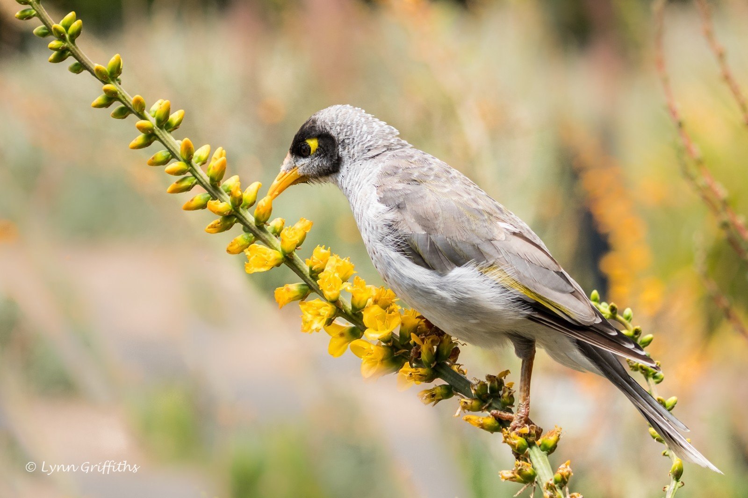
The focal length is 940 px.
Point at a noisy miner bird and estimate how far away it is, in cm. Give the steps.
Pixel: (463, 259)
Endpoints: (303, 128), (714, 468)
Span in pixels = √((714 − 303)² + (468 − 128)²) = 533 px
True span ≈ 22.7 cm
Distance from the camera = focal length × true span ÷ span in pixels = 940 × 22.7 ÷ 533 = 40.0 cm
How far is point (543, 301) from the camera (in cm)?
38.1
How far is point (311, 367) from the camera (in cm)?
53.2
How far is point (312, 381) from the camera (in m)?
0.54
